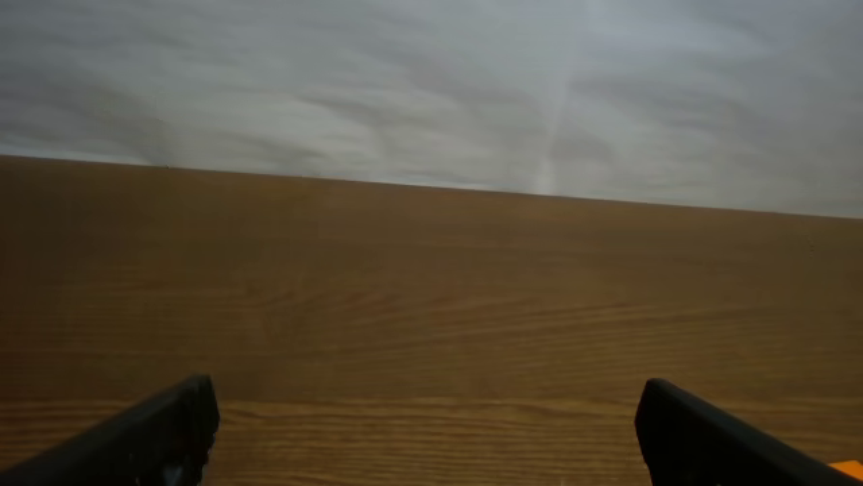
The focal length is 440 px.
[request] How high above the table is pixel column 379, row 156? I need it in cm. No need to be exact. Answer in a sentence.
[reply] It's 4 centimetres up.
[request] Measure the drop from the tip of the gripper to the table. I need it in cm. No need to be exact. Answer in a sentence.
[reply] The tips are 17 centimetres up.
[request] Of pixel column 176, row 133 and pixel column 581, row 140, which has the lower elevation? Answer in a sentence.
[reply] It's pixel column 176, row 133.
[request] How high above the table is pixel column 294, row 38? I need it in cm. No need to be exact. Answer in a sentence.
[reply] Its height is 18 centimetres.
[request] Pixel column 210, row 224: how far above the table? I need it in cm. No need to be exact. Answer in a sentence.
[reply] Its height is 0 centimetres.
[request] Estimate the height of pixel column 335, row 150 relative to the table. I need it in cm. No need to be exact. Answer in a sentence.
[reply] It's 4 centimetres up.
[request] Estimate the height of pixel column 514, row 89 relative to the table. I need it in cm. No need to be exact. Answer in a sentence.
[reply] It's 15 centimetres up.
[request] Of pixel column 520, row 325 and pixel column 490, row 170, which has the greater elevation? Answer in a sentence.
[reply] It's pixel column 490, row 170.
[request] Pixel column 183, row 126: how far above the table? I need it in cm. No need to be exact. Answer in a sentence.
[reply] Its height is 6 centimetres.
